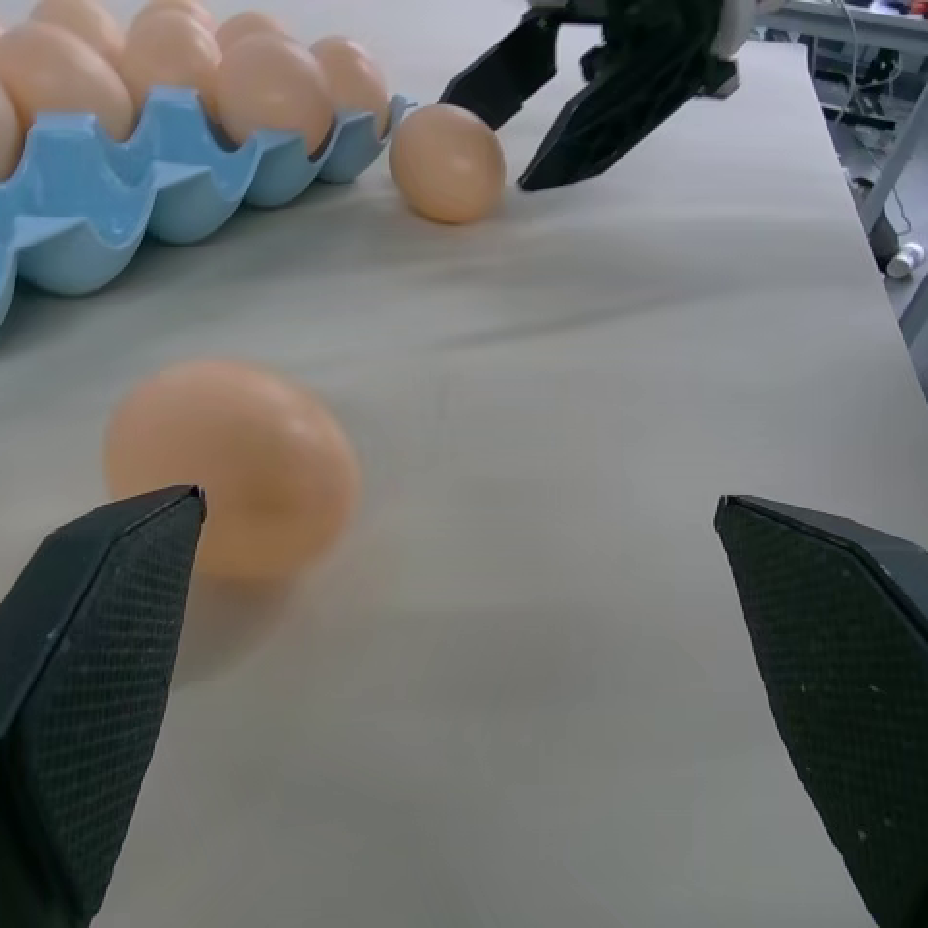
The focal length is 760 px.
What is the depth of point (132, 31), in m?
0.254
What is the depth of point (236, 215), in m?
0.261
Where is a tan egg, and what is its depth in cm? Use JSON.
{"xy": [449, 165], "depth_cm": 25.7}
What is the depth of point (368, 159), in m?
0.283
